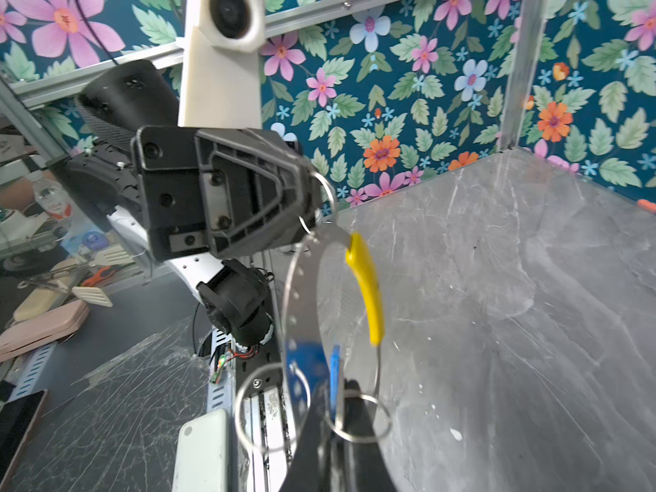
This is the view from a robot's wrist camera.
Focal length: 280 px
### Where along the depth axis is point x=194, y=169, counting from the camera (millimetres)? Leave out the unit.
149

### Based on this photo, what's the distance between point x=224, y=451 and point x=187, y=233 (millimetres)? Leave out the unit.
321

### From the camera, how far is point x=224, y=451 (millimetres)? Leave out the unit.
358

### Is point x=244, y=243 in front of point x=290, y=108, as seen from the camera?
Yep

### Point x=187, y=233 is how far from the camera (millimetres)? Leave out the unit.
159

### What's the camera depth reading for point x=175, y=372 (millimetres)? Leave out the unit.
481

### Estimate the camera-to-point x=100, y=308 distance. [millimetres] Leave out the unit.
635

